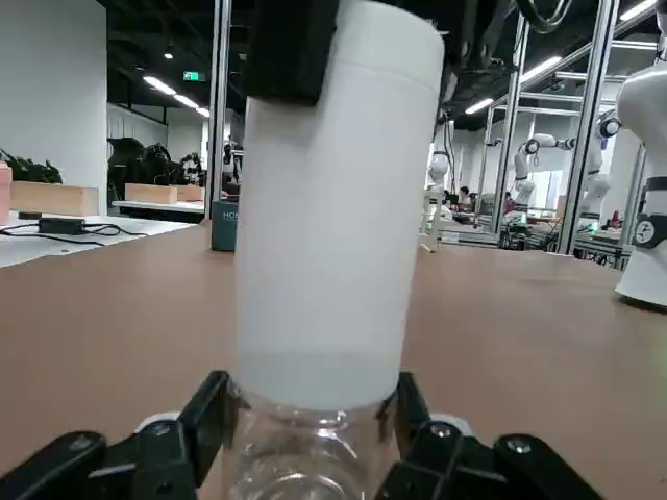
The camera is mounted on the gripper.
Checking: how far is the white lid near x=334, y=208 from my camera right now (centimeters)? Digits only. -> 11.3
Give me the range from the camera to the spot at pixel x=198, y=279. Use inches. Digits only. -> 22.9
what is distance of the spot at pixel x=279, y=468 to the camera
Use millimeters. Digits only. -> 125
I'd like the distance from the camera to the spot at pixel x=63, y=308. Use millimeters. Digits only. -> 408
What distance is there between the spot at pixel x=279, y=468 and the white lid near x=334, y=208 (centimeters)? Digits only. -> 8.2
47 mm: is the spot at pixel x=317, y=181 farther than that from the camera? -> yes
